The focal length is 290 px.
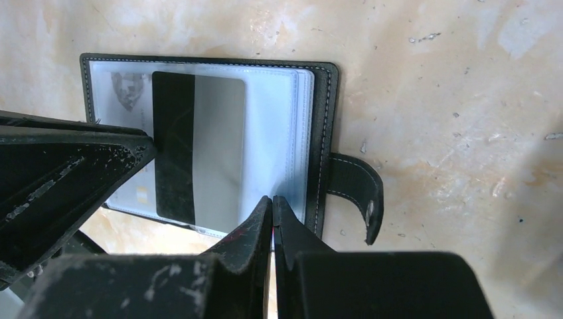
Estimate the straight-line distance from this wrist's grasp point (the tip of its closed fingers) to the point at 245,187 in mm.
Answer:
18

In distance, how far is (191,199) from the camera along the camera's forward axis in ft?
0.560

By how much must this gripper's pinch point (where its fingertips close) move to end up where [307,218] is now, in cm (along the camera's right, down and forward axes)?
(1.7, 0.9, 0.0)

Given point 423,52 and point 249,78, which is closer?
point 423,52

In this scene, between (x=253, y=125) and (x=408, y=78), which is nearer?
(x=408, y=78)

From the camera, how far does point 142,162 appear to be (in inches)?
6.08

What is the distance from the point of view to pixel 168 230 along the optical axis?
0.195 meters

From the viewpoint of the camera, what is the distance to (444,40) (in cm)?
11.4

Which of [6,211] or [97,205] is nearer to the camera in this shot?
[6,211]

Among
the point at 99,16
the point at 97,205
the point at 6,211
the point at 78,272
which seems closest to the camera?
the point at 78,272

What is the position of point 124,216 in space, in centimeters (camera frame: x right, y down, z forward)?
(-11.4, 4.0, 20.7)

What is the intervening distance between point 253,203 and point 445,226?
9.5 centimetres

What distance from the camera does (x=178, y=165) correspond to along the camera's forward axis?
0.548 feet

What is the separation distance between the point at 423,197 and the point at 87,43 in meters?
0.212

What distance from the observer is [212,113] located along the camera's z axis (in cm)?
15.1

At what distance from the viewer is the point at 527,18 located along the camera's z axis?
103 millimetres

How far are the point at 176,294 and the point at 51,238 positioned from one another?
13.2 cm

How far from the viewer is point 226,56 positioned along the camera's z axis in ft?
0.485

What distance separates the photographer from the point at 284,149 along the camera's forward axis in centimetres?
14.3

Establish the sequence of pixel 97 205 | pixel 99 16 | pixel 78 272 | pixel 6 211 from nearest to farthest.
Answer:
pixel 78 272 → pixel 6 211 → pixel 97 205 → pixel 99 16

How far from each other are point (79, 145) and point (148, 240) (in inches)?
4.04

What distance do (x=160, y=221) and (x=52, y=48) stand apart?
0.136m

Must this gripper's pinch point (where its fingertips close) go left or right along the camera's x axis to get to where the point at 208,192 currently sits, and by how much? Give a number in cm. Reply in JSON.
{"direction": "left", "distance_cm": 3.8}

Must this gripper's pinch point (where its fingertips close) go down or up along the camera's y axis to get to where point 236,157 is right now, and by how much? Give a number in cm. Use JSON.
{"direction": "up", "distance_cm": 2.2}

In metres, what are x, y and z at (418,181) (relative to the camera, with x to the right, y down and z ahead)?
(0.063, 0.009, 0.131)

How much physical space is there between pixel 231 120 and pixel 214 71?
0.026 meters

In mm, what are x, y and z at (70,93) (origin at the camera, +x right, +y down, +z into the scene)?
(-144, -46, 193)
